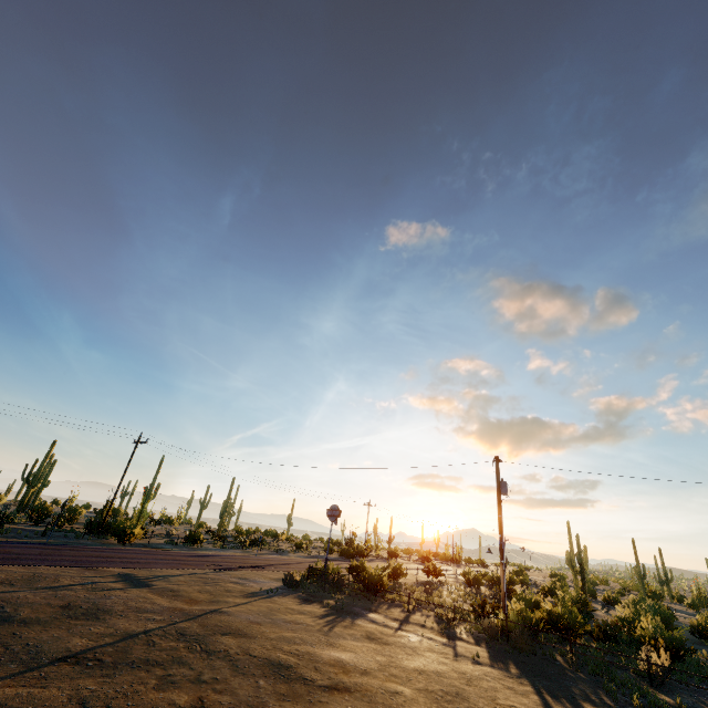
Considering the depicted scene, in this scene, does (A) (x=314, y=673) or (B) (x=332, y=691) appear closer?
(B) (x=332, y=691)

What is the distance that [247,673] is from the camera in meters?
8.41

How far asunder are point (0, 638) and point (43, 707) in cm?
380

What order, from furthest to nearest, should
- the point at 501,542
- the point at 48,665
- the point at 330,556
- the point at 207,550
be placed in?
the point at 330,556 > the point at 207,550 > the point at 501,542 > the point at 48,665

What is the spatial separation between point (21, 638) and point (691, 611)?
82.2m

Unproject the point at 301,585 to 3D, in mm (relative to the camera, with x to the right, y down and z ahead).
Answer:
(-2992, 13196, 20156)

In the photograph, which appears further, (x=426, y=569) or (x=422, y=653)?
(x=426, y=569)

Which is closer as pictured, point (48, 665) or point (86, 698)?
point (86, 698)

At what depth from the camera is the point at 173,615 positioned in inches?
459

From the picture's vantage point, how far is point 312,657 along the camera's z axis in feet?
32.4

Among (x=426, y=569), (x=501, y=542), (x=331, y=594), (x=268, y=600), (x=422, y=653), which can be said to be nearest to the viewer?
(x=422, y=653)

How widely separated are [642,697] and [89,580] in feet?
65.9

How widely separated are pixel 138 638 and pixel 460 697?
851 centimetres

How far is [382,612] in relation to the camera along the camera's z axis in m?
17.7

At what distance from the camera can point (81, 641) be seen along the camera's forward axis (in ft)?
28.6

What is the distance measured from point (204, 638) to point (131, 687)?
3.40 m

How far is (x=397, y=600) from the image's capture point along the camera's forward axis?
67.9 ft

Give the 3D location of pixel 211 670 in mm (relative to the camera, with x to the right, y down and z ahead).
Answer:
(-3307, 7372, 8234)

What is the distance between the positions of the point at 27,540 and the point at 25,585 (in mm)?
13969

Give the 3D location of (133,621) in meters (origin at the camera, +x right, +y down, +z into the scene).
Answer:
(-6.62, 8.01, 10.62)

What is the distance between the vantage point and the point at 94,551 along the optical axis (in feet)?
69.4

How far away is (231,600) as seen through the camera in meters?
14.8

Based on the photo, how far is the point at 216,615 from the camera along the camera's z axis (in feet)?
40.1
